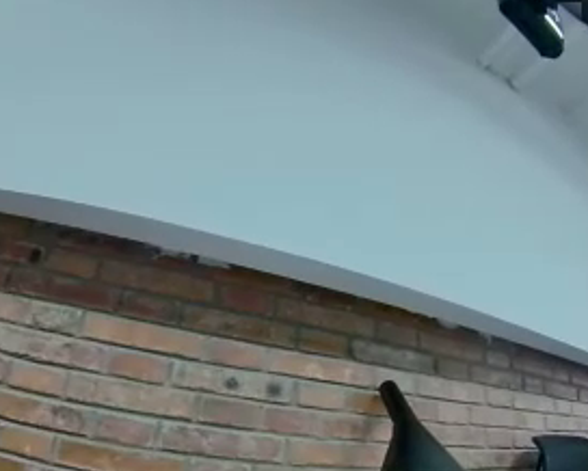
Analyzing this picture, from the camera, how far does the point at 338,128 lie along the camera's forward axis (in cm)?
83.5

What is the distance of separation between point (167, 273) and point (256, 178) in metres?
0.263

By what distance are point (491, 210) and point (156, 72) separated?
3.131 ft

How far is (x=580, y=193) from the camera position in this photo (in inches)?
50.33

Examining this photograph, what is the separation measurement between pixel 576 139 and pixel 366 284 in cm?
197.9

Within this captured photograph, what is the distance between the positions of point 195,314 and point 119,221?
0.227 m

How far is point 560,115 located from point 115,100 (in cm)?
232.2

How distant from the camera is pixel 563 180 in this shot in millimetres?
1251

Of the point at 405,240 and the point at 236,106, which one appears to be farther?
the point at 236,106

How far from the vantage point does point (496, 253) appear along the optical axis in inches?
31.72

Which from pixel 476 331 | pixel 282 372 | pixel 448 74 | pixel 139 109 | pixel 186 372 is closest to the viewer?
pixel 186 372

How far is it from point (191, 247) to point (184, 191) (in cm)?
10.5

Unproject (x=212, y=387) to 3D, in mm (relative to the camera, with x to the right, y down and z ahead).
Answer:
(-161, 281, 565)

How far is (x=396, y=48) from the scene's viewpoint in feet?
4.005

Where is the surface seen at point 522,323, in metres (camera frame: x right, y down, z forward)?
(0.595, 0.196, 0.713)

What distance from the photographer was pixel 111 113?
26.20 inches

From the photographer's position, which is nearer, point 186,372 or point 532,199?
point 186,372

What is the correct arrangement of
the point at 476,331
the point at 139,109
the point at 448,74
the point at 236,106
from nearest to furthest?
the point at 139,109, the point at 236,106, the point at 476,331, the point at 448,74

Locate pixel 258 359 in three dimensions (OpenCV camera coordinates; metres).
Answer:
(-0.075, 0.245, 0.619)

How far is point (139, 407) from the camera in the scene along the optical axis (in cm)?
50.9

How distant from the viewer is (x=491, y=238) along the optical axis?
83.1 cm

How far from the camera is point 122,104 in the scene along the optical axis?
685mm
